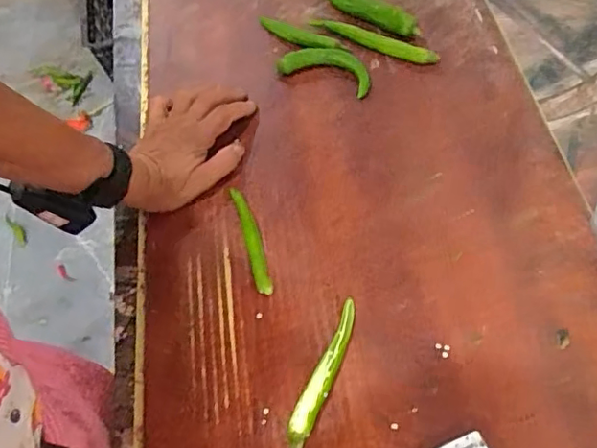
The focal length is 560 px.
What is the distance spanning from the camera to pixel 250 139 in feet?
1.842

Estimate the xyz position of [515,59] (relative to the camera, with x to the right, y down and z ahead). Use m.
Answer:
(0.237, -0.179, 0.583)

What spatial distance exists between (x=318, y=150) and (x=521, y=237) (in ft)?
0.698

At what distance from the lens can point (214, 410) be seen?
445 millimetres

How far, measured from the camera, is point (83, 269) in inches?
56.40

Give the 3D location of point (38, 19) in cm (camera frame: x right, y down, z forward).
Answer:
(-88.1, -69.7, 193.3)

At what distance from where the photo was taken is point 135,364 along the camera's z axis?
48.0 cm

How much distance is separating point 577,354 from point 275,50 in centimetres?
42.9

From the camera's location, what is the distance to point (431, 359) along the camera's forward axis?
433 millimetres

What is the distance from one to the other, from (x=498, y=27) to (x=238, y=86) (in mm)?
299

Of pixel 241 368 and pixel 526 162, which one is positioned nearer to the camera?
pixel 241 368

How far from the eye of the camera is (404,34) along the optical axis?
59.7 cm

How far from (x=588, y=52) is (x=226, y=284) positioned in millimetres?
461

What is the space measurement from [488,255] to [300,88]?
0.269 meters

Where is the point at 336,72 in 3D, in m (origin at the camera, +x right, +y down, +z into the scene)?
(0.042, -0.164, 0.592)

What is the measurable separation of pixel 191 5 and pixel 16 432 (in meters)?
0.566

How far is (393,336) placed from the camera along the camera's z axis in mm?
447

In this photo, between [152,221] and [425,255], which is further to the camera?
[152,221]

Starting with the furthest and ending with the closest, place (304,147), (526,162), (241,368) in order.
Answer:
(304,147)
(526,162)
(241,368)

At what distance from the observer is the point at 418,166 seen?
53.2cm

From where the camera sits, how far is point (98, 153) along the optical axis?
0.456 m

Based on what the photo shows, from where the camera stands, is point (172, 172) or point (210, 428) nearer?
point (210, 428)

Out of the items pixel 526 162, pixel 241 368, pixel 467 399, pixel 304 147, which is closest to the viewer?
pixel 467 399
